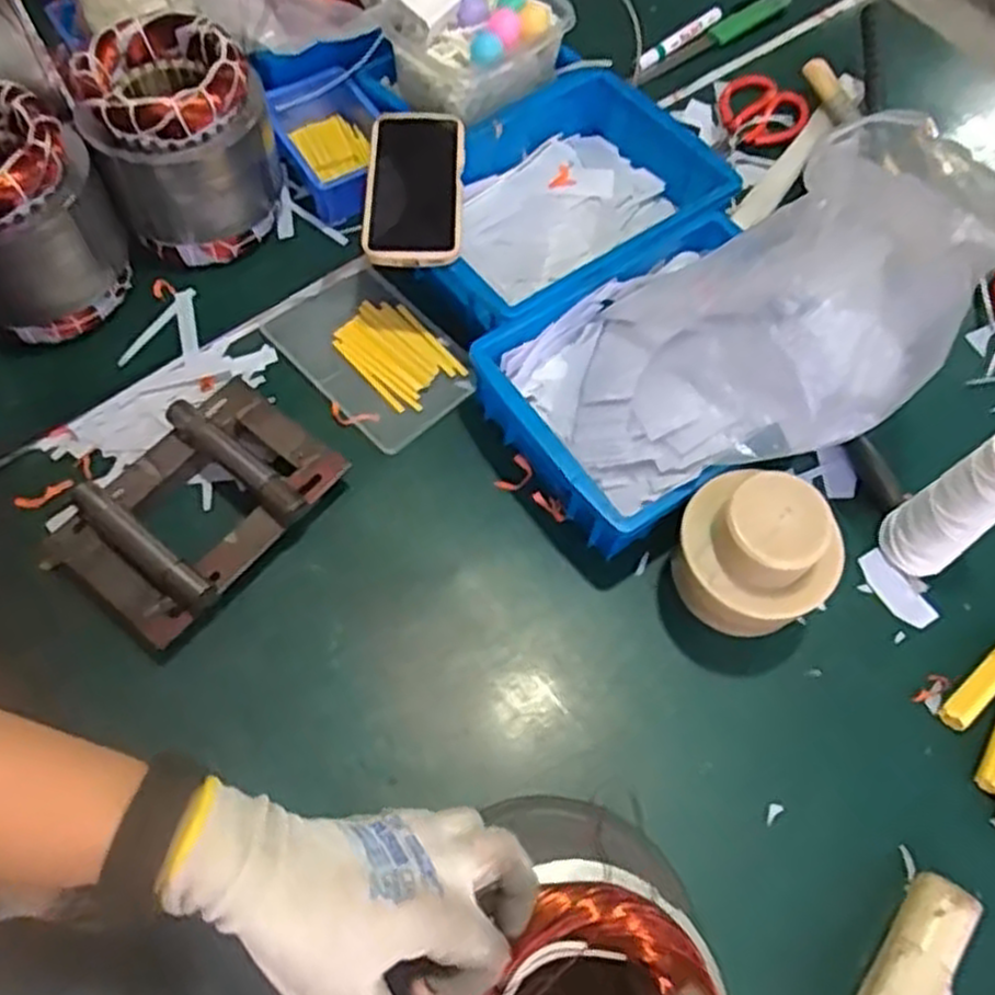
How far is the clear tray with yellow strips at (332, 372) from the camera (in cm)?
75.2
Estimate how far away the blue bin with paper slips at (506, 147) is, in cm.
78.0
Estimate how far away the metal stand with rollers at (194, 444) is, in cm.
66.1
